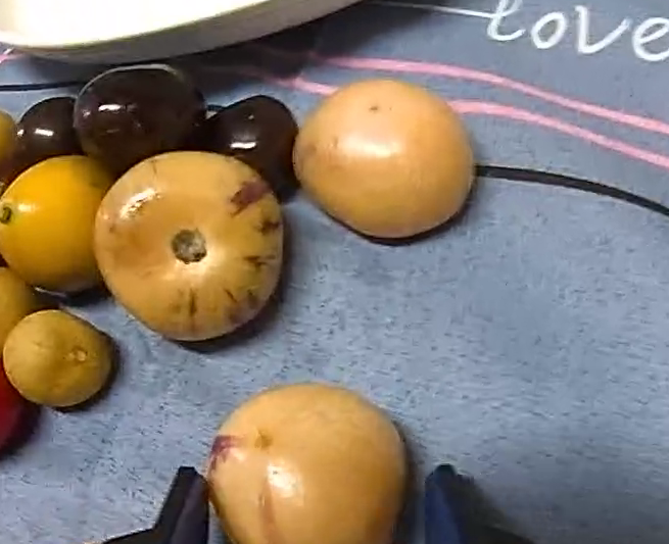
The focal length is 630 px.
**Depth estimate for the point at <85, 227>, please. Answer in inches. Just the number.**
6.0

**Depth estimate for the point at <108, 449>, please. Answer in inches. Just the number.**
5.7

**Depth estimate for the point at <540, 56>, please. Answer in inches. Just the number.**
7.4

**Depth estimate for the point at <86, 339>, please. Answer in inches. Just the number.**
5.9

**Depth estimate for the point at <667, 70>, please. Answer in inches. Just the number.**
6.7

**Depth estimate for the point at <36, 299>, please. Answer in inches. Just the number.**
6.4

